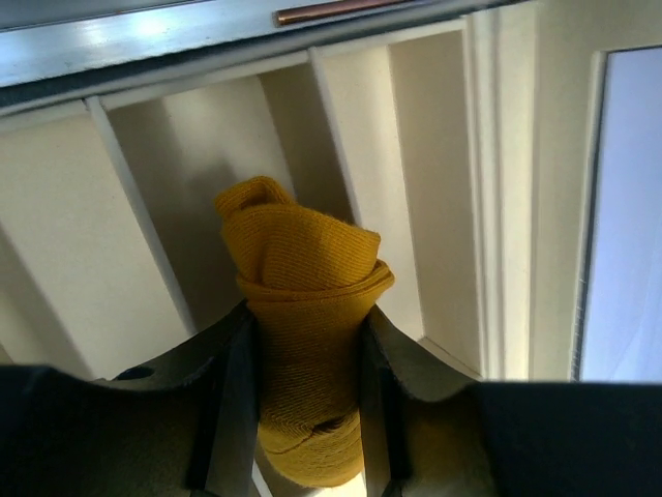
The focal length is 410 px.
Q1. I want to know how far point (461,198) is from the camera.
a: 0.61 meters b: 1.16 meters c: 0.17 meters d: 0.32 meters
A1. c

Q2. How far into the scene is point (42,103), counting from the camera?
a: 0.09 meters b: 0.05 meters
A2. a

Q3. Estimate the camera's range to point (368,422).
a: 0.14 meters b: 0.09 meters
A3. b

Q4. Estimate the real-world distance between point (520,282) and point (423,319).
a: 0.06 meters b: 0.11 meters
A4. a

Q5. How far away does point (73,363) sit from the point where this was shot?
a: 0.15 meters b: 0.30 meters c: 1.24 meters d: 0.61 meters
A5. a

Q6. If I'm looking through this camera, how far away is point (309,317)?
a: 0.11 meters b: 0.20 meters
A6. a

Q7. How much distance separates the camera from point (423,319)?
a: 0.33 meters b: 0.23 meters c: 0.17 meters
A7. b

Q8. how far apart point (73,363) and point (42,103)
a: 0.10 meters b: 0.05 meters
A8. a

